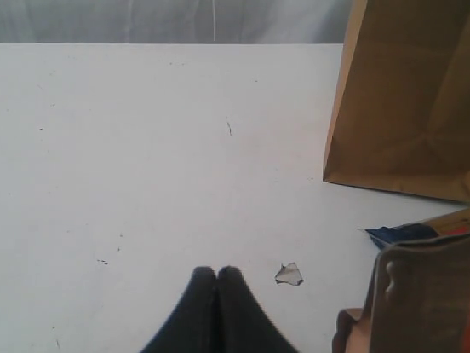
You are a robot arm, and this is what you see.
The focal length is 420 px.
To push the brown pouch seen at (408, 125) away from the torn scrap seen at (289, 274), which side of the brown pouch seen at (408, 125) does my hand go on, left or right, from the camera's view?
left
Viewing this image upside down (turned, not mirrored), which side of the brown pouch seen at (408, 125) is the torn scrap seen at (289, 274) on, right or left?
right
